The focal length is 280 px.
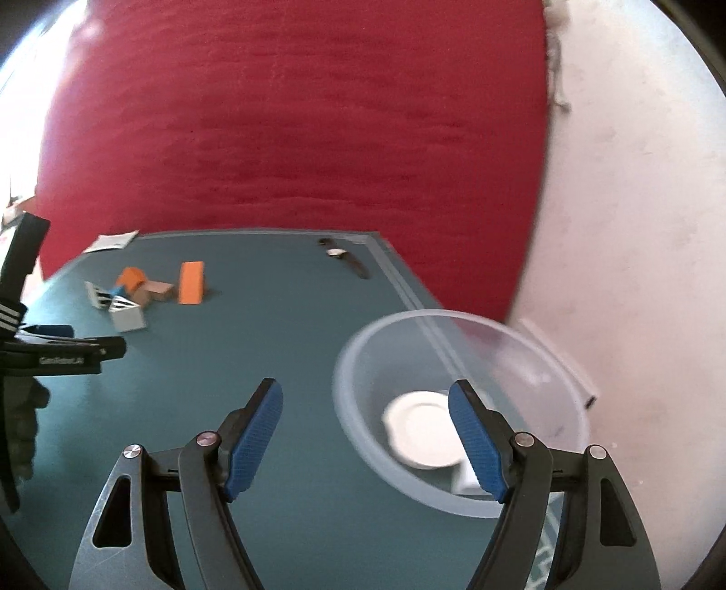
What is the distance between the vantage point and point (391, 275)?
462mm

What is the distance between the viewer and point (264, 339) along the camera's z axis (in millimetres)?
279

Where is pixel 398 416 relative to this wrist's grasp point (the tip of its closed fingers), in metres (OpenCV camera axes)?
(0.023, 0.041, 0.060)

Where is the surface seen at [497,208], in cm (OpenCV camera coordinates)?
(38.5, -28.5, 70.6)

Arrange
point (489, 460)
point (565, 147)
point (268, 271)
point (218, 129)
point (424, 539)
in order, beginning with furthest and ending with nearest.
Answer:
point (565, 147), point (218, 129), point (268, 271), point (424, 539), point (489, 460)

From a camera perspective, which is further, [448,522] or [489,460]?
[448,522]

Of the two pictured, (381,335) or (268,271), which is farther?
(268,271)

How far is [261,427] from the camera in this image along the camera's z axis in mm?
85

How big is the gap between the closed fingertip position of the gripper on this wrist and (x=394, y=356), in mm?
144

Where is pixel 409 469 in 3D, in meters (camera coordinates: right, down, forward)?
(0.031, 0.110, 0.167)

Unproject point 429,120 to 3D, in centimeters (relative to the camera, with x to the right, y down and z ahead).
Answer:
(15.9, -45.8, 56.2)

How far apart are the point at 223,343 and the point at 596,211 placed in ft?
2.793

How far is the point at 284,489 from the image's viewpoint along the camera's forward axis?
14.7cm

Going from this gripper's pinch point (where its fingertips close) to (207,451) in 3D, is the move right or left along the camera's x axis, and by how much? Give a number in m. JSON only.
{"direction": "left", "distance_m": 0.045}

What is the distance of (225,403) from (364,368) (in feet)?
0.396

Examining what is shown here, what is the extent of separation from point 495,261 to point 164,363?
848 mm

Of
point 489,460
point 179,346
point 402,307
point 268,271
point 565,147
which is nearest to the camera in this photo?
point 489,460

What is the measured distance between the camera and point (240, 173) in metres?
0.555

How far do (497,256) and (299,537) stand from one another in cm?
84.9

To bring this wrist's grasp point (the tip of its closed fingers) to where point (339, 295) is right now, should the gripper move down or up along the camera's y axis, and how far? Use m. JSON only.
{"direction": "up", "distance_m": 0.054}

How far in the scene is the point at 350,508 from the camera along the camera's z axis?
14.3 cm

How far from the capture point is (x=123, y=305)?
0.236m

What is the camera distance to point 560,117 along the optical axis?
55.3 cm

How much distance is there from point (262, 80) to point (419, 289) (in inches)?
23.00

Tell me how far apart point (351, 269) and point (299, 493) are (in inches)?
14.22

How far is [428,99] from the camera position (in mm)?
535

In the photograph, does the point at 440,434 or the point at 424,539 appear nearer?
the point at 424,539
